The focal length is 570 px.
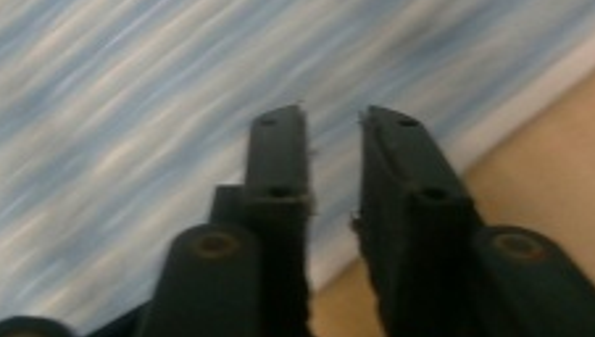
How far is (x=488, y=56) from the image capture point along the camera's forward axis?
0.489ft

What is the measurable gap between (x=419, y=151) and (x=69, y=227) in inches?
4.10

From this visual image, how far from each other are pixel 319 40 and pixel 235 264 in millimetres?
95

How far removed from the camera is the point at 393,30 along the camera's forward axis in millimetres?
150

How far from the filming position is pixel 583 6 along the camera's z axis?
14.8 centimetres

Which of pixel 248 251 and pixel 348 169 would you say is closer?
pixel 248 251

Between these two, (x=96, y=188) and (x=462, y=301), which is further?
(x=96, y=188)

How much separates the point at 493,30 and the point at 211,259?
11.2 cm

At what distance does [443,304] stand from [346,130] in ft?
0.25

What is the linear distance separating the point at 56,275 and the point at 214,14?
81 mm

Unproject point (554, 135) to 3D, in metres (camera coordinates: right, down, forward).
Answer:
(0.066, -0.009, 0.149)

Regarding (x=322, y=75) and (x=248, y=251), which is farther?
(x=322, y=75)

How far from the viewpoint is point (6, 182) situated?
153mm

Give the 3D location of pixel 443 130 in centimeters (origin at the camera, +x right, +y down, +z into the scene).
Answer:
(3.8, -1.0, 14.9)

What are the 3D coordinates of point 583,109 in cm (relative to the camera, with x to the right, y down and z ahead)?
(7.3, -1.5, 14.8)

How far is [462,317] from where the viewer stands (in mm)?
79

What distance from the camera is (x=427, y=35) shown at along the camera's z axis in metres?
0.15

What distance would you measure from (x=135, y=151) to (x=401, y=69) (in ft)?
0.24

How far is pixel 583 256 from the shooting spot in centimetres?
14.8

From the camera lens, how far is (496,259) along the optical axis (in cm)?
7.0

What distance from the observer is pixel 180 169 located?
151mm
